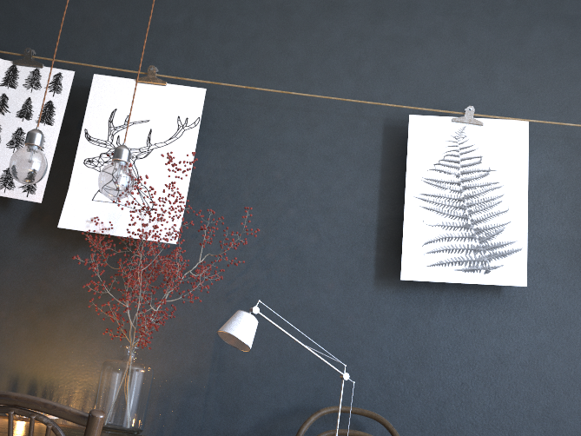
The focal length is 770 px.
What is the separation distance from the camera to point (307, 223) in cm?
301

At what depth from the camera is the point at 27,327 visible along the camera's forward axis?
293 cm

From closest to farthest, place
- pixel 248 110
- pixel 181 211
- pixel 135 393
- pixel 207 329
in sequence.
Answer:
pixel 135 393, pixel 181 211, pixel 207 329, pixel 248 110

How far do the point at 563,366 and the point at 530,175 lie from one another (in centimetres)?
75

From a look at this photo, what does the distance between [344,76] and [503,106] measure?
2.15 ft

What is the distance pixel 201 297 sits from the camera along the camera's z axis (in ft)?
9.65

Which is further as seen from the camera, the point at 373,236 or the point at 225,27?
the point at 225,27

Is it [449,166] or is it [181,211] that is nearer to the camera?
[181,211]

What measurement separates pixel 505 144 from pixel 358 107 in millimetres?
600

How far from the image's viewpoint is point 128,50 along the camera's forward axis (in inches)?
127

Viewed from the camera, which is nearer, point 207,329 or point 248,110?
point 207,329

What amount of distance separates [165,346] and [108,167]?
0.83 metres

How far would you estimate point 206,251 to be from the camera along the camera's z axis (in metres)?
2.99

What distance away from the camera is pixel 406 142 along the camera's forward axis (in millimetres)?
3081

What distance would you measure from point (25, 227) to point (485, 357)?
1840mm

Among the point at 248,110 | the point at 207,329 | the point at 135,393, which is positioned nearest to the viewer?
the point at 135,393

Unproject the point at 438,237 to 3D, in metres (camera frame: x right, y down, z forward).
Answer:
(0.55, 0.07, 2.88)

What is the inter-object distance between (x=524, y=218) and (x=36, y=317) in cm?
189

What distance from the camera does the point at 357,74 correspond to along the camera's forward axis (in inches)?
125

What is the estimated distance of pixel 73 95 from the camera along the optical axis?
125 inches

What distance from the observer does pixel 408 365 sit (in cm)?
285

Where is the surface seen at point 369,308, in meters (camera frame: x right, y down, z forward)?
(0.30, 0.34, 2.91)

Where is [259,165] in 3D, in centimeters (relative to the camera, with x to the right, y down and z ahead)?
(-12, -21, 307)
